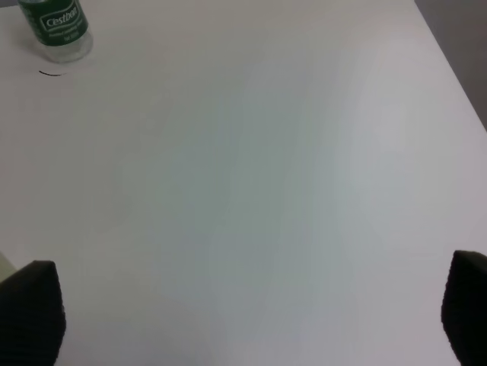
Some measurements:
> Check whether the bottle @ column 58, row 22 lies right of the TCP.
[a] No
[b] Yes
[a] No
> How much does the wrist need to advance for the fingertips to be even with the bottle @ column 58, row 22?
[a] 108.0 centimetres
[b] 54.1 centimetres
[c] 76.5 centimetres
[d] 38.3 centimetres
[d] 38.3 centimetres
